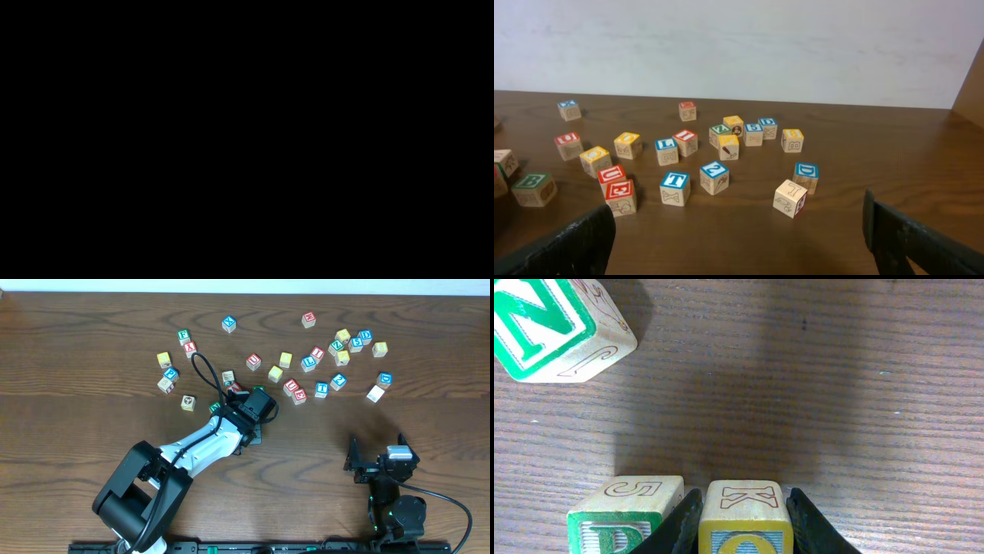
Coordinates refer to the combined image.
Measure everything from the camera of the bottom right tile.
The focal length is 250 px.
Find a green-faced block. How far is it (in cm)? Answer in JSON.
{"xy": [625, 514], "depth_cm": 7.6}
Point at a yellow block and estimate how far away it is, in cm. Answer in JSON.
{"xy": [745, 517], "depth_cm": 7.4}
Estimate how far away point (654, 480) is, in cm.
10.0
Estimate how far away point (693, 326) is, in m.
0.098
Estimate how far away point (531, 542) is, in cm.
11.0
